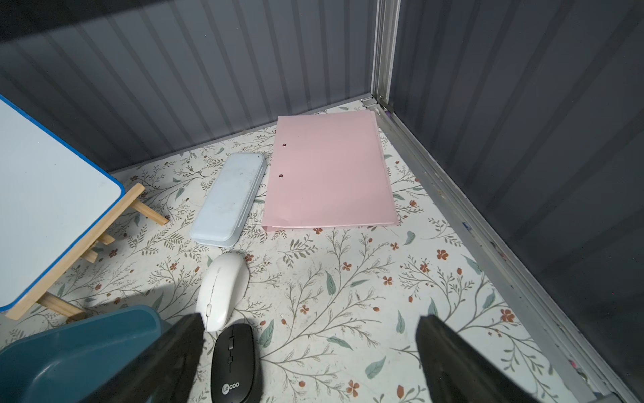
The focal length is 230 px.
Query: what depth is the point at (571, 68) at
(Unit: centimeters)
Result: Close to 24.5 centimeters.
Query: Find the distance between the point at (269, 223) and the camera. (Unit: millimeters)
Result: 407 millimeters, roughly.
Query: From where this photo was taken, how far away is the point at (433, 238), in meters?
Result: Somewhere near 0.364 meters.
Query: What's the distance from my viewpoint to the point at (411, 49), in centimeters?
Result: Approximately 49.2 centimeters.
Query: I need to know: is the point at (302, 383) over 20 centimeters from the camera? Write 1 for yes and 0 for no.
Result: 1
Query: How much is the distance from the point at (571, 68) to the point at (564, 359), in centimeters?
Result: 30.6 centimeters
